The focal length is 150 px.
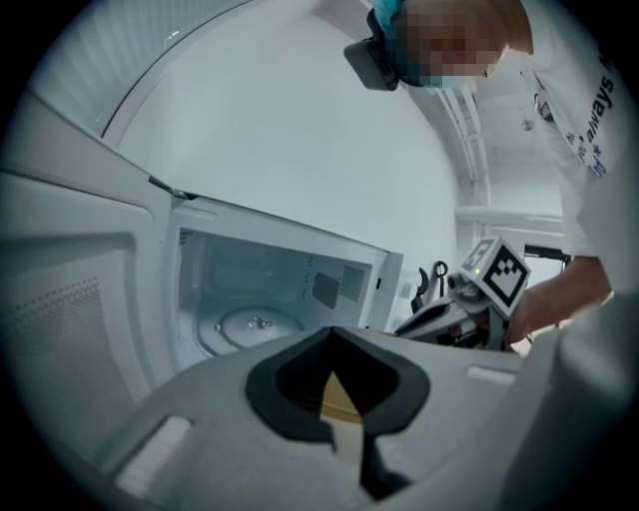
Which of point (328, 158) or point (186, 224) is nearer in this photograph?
point (186, 224)

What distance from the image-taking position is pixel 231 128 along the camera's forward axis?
0.33m

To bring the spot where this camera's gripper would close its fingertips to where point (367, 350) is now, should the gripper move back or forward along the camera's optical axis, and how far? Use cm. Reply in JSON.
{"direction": "back", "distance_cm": 4.4}

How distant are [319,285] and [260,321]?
0.18 m

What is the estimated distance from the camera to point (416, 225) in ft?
3.56

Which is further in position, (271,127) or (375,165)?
(375,165)

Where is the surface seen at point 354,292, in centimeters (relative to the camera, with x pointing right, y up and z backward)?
(6.6, -8.2, -30.7)

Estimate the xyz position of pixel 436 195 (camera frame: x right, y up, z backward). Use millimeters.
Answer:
(1229, 643, -1352)

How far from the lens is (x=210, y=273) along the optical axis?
1.051 ft

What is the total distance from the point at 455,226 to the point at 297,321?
2.90 metres

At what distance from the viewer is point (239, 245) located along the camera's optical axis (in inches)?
14.32

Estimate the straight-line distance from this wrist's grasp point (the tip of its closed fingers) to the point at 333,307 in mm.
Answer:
255

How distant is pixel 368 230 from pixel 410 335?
2.150 feet

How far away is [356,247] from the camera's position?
0.25 meters

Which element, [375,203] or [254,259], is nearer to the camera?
[254,259]

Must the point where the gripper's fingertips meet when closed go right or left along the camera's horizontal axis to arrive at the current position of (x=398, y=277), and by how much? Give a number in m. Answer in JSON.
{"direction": "right", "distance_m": 0.139}

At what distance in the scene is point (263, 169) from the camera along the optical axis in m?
0.43

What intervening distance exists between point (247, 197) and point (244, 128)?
0.771 feet

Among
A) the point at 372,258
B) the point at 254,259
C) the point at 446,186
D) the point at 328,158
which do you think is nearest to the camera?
the point at 372,258

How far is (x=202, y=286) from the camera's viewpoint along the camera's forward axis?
297mm

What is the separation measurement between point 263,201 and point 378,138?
816mm

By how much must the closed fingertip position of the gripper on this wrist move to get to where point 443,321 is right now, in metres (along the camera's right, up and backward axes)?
(0.131, -0.025, -0.029)

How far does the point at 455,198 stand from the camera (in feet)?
6.49

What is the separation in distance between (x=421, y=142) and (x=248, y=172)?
1635mm

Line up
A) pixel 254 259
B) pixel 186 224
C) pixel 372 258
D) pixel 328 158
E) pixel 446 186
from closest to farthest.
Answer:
pixel 186 224
pixel 372 258
pixel 254 259
pixel 328 158
pixel 446 186

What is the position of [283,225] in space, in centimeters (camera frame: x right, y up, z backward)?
(-4.8, 3.4, -17.2)

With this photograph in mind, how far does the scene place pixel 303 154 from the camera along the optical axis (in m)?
0.51
